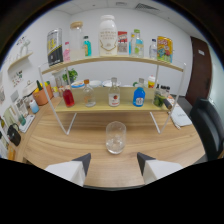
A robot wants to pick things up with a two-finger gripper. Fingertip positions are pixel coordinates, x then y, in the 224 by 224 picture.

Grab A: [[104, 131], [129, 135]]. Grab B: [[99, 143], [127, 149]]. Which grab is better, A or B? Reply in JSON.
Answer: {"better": "A", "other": "misses"}

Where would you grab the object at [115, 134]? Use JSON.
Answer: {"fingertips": [[103, 134], [128, 134]]}

